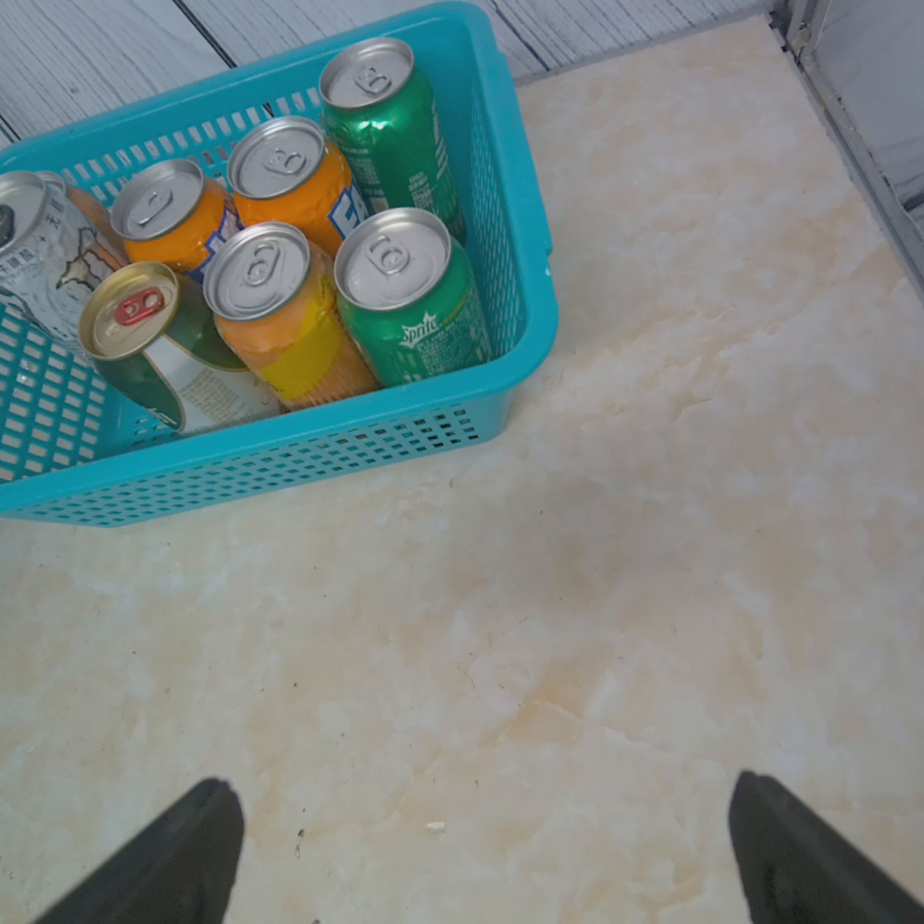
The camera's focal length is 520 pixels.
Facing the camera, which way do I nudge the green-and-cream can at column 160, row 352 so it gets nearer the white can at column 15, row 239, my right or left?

Right

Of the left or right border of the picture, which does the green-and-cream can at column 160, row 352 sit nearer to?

Left

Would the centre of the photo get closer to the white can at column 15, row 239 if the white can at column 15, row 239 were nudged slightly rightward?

Yes

